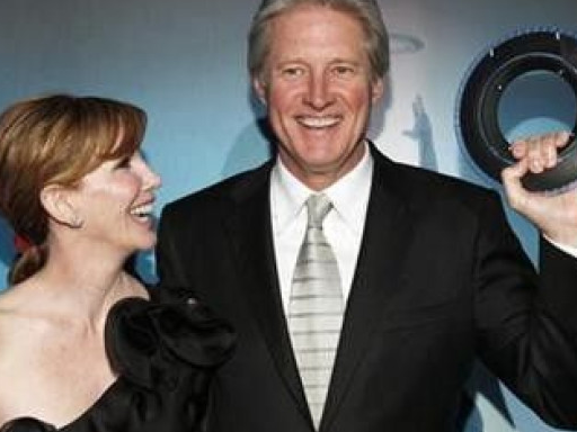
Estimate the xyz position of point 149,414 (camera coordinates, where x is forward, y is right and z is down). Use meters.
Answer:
(2.15, -0.23, 0.32)

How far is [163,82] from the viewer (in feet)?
10.5

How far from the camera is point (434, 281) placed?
2.27 meters

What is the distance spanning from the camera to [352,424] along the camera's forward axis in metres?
2.19

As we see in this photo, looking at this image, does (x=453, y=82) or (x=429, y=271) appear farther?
(x=453, y=82)

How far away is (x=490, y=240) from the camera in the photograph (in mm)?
2298

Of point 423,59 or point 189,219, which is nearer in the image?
point 189,219

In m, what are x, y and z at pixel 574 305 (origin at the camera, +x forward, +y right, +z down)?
(2.12, 0.45, 0.14)

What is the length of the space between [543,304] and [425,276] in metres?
0.21

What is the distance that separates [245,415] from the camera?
2.27 meters

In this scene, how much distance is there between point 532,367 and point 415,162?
106 cm

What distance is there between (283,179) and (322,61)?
239 mm

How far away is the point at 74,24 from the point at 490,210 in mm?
1313

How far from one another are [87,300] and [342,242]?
46 centimetres

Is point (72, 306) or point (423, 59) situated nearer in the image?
point (72, 306)

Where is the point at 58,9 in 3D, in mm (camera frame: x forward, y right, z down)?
(3205, -552, -495)

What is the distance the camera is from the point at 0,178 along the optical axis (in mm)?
2191

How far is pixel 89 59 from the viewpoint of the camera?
320 cm

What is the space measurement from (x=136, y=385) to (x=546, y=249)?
70 cm

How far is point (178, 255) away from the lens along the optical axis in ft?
8.00

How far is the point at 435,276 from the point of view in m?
2.27
